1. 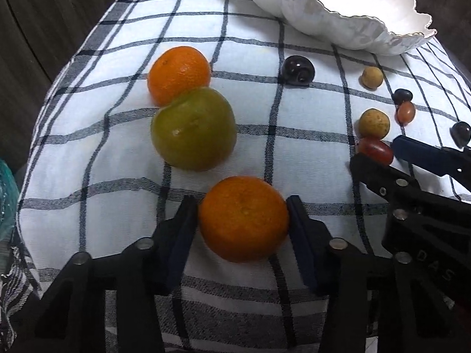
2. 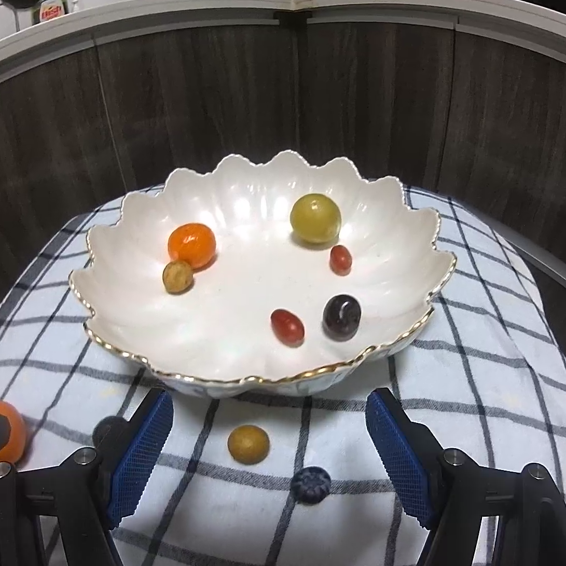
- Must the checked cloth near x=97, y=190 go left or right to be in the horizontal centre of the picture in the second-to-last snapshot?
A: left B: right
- B
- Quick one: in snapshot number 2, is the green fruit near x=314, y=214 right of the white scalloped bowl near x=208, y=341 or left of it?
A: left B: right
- B
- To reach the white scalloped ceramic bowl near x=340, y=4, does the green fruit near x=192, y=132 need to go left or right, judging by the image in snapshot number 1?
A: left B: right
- B
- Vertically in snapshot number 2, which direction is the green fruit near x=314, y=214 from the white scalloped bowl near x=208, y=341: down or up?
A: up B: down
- A
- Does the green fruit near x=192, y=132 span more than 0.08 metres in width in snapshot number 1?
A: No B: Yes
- A
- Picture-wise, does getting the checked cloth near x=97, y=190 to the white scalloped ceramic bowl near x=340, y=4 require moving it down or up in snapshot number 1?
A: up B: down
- A
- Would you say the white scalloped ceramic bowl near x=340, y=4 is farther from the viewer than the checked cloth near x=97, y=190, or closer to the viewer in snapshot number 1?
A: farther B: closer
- A
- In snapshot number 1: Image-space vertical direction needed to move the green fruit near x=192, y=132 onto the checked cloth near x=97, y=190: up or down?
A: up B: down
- B
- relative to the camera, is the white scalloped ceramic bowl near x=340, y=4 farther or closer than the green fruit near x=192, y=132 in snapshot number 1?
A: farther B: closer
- A
